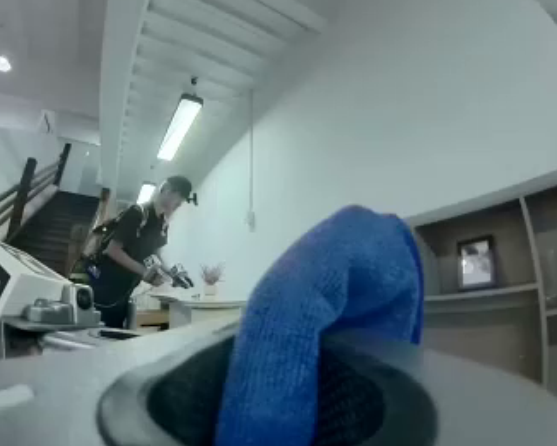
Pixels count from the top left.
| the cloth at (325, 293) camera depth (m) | 0.089 |
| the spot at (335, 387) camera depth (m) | 0.079 |
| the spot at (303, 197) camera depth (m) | 1.475 |
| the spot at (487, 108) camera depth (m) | 0.673 |
